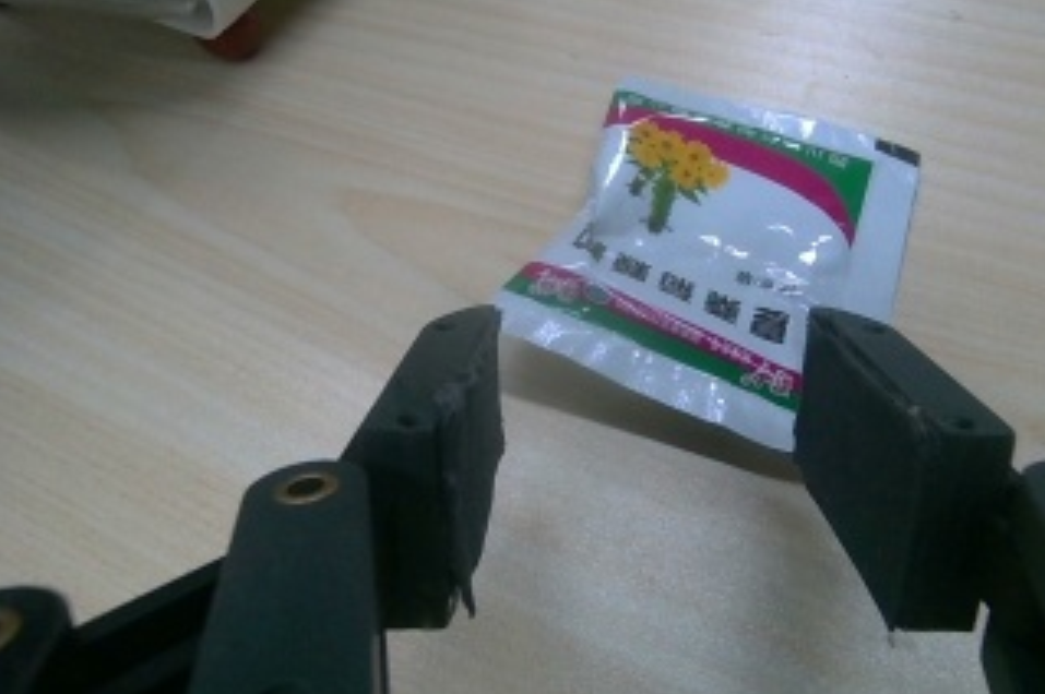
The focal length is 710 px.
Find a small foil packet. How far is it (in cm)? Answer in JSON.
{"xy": [738, 227], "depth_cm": 14.1}
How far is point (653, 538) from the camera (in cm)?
11.5
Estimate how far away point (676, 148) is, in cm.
14.9
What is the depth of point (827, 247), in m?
0.14
